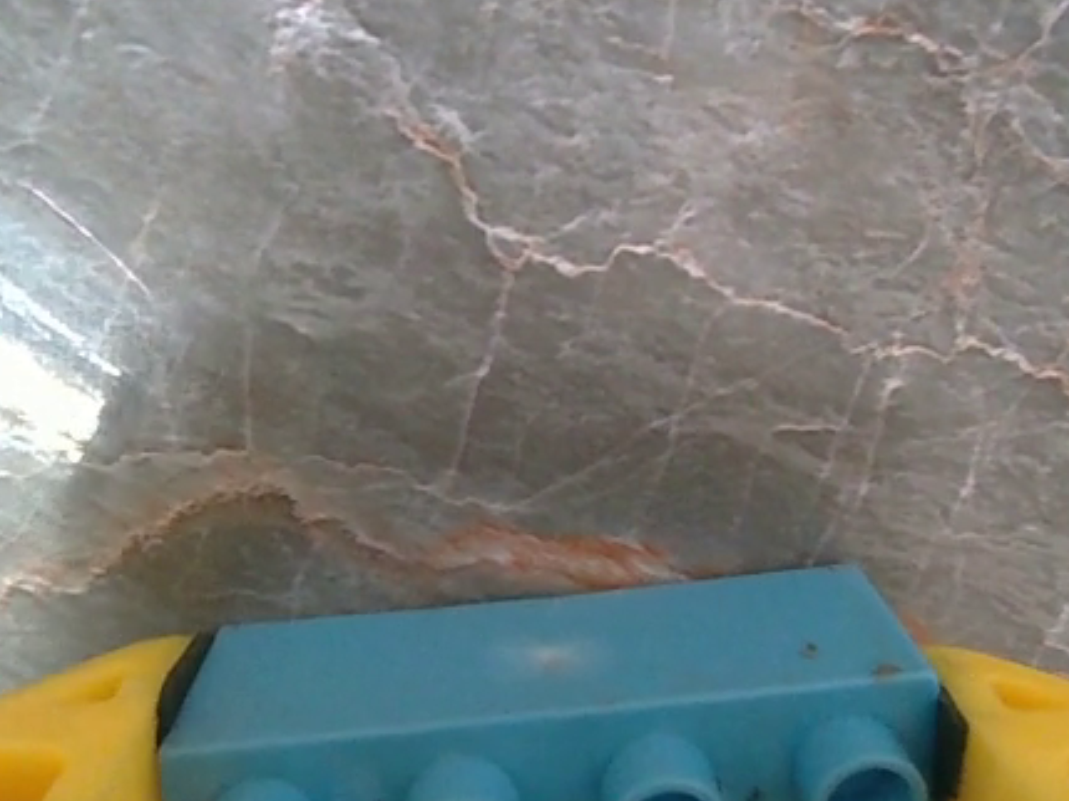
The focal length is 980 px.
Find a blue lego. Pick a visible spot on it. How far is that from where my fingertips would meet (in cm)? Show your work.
Where the fingertips would meet: pixel (573, 693), depth ≈ 9.3 cm
Blue lego: pixel (699, 757), depth ≈ 7.5 cm
Ahead = object depth - fingertip depth = 7.5 - 9.3 = -1.8 cm
Right of the fingertips ≈ 1.0 cm
Down from the fingertips ≈ -0.2 cm
Distance = √(ahead² + right² + down²) = √((-1.8)² + 1.0² + (-0.2)²) = 2.1 cm
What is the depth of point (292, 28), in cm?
8.2
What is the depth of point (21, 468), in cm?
8.9
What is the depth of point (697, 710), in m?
0.08
